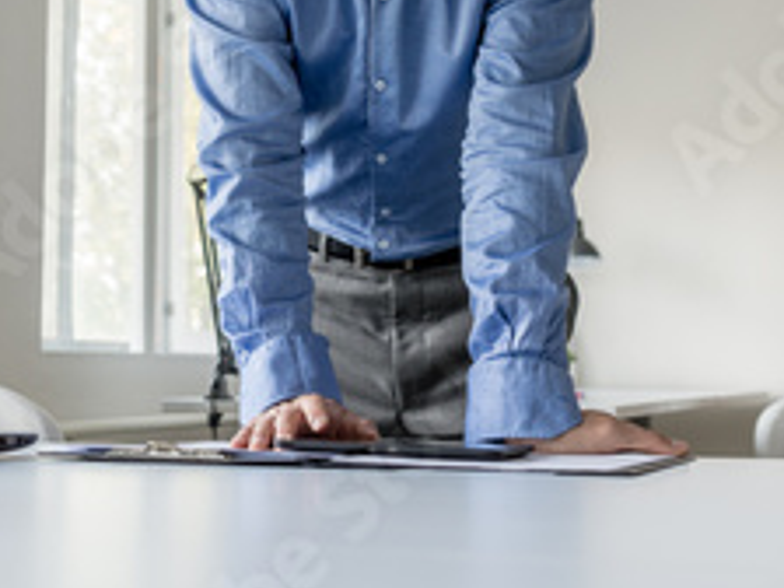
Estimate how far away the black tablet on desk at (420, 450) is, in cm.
100.4
